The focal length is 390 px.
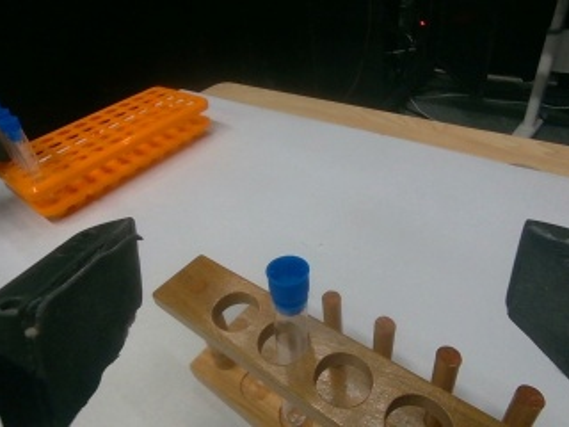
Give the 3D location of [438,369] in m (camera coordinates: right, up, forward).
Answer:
(0.066, -0.067, 0.165)

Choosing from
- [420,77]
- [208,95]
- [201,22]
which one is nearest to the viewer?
[208,95]

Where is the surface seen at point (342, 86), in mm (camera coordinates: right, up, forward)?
(246, 542, 1646)

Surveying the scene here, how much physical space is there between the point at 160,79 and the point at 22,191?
41.49 inches

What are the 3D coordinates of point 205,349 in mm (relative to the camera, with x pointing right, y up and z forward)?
(-51, -88, 248)

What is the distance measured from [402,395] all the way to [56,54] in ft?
3.887

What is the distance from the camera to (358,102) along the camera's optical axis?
1698 millimetres

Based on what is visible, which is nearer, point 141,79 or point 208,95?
point 208,95

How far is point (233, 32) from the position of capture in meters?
1.598

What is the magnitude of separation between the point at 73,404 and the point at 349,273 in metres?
0.253

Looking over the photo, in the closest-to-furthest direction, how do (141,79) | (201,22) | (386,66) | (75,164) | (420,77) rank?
(75,164) < (141,79) < (201,22) < (386,66) < (420,77)

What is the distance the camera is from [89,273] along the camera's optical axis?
6.9 cm

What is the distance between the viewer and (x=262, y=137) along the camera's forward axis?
0.503 m

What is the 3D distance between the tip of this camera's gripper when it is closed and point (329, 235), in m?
0.231

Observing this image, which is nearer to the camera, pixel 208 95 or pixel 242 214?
pixel 242 214

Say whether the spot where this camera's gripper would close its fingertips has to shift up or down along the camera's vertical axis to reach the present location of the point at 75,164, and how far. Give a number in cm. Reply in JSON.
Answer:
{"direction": "up", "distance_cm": 5.9}

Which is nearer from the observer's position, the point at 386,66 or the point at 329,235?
the point at 329,235

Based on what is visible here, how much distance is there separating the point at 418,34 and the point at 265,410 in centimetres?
209.1

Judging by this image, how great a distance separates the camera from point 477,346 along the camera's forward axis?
24.3 centimetres

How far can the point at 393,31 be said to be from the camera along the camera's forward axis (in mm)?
1740

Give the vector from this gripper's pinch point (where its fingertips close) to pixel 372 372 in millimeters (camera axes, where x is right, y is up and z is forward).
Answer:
(26, -56, 38)

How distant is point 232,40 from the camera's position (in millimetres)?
1594

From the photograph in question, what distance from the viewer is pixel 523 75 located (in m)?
1.852

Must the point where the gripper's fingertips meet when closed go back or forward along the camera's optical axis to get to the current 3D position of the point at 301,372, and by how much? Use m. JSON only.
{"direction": "forward", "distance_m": 0.042}

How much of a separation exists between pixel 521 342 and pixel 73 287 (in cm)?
26.3

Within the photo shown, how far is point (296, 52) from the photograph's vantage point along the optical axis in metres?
1.627

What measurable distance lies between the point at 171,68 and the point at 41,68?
458mm
